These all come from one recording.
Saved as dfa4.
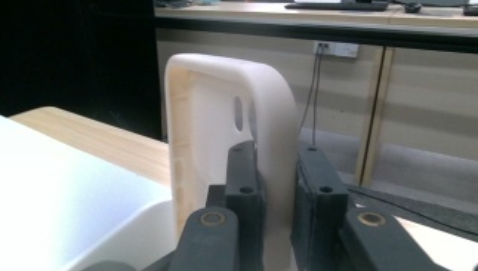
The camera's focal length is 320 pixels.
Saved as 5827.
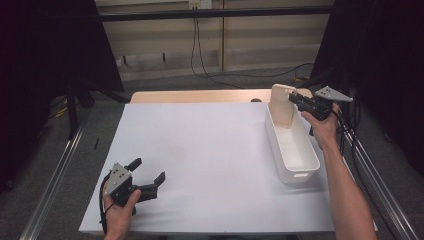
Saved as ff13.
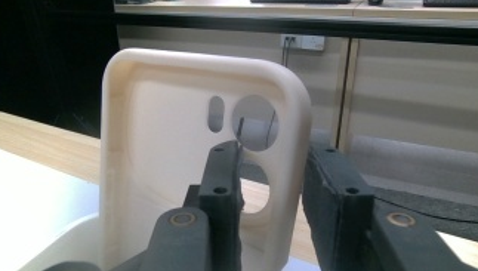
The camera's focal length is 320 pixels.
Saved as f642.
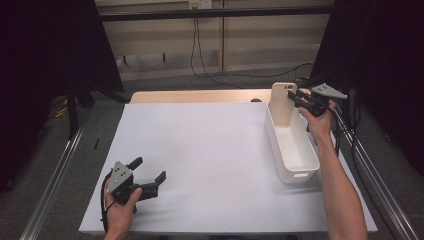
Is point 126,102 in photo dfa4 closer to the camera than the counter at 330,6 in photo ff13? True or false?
False.
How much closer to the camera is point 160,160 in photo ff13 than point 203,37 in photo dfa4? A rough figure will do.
5 feet.
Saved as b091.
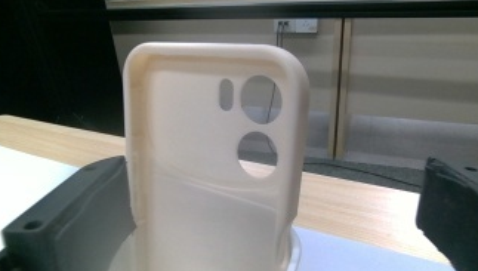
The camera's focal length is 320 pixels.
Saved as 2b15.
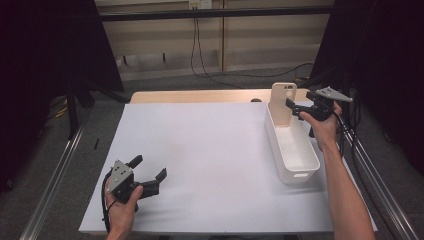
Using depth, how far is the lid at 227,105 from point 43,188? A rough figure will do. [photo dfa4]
Around 1 foot.
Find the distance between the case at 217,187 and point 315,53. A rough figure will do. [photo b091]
Around 4 feet.
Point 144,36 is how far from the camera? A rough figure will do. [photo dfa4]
Around 4 feet.
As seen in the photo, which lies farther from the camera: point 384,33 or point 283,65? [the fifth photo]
Point 384,33.
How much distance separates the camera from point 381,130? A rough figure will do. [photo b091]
Around 4 feet.
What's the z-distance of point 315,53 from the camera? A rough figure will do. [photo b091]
Around 4 feet.
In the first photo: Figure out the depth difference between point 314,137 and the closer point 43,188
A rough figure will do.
Around 4 feet.
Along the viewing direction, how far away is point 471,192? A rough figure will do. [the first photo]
Around 4 feet.
